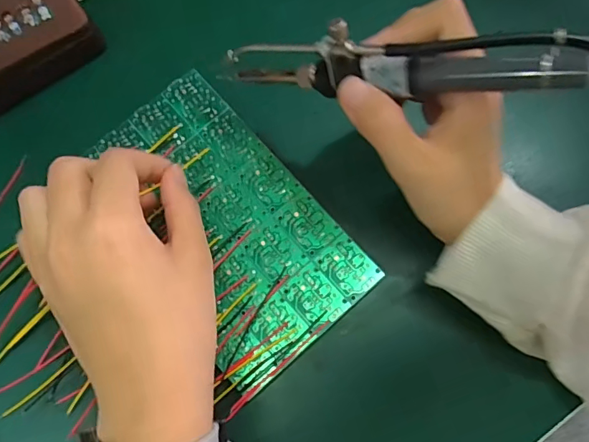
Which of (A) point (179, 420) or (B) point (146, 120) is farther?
(B) point (146, 120)

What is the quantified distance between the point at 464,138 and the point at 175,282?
143 mm

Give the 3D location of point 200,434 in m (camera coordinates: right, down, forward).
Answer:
(-0.040, 0.092, 0.200)

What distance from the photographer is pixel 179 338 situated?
0.199m

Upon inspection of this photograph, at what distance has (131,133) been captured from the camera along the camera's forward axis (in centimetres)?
29.4

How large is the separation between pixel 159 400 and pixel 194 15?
28.0 centimetres

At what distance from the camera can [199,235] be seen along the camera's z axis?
235 millimetres

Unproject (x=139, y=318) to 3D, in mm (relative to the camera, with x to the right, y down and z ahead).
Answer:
(-63, 40, 194)

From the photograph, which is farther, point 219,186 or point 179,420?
point 219,186

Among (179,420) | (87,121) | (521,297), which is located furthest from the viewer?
(87,121)

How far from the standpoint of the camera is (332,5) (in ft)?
1.157

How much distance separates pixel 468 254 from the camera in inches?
9.15

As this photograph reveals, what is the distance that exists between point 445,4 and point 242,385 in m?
0.208

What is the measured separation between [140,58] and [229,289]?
197mm

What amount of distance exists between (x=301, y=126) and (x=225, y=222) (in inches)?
3.22

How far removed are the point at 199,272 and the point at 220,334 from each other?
55mm

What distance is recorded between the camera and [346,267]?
10.42 inches

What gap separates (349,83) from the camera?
0.214m

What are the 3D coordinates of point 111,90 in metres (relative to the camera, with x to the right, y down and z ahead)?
(-0.131, -0.093, 0.354)

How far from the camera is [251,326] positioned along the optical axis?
0.850 feet

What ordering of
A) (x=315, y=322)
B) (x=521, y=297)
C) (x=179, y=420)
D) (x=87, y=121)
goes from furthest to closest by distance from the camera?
(x=87, y=121)
(x=315, y=322)
(x=521, y=297)
(x=179, y=420)

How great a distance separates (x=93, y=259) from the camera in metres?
0.194

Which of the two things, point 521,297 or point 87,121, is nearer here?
point 521,297
